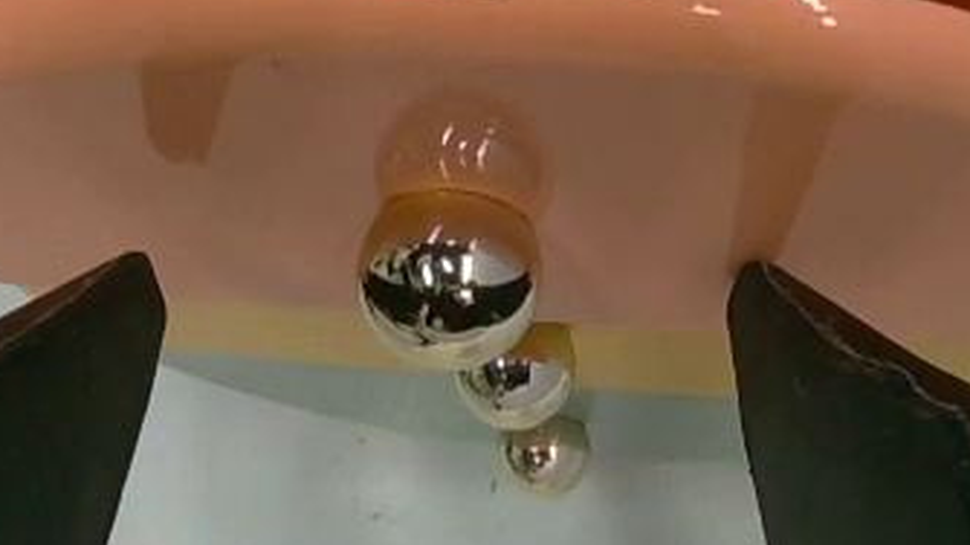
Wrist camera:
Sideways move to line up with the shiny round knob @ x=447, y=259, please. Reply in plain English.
0.1 cm to the right to line up with the shiny round knob @ x=447, y=259.
